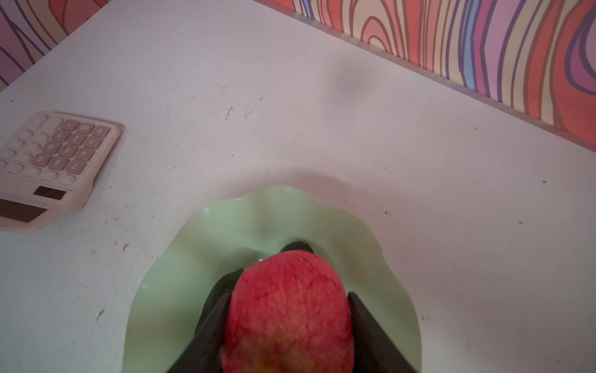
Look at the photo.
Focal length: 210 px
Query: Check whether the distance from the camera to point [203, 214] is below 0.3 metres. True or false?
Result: True
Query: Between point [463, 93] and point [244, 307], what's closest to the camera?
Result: Point [244, 307]
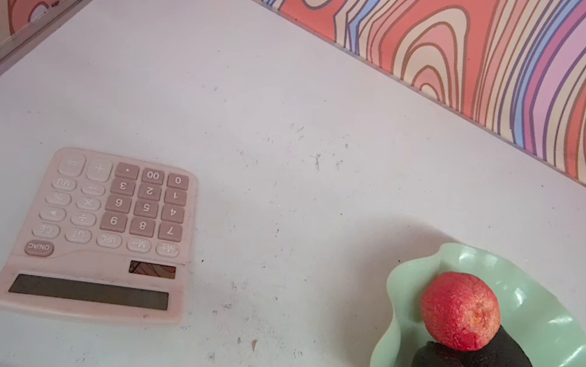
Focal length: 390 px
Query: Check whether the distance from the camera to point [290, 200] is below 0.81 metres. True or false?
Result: True
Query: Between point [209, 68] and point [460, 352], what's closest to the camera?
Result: Point [460, 352]
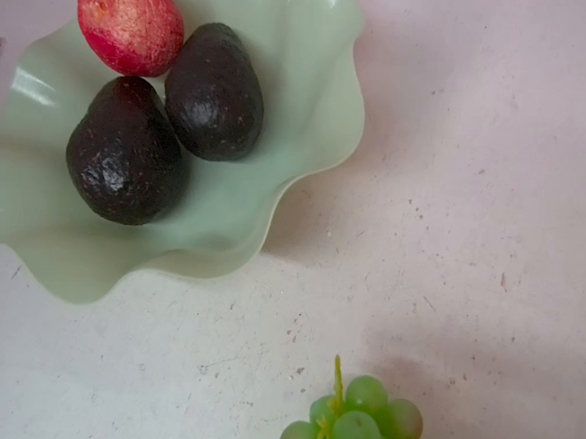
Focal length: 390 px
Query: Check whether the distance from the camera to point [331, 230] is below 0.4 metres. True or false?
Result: True
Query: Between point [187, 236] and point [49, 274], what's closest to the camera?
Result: Point [49, 274]
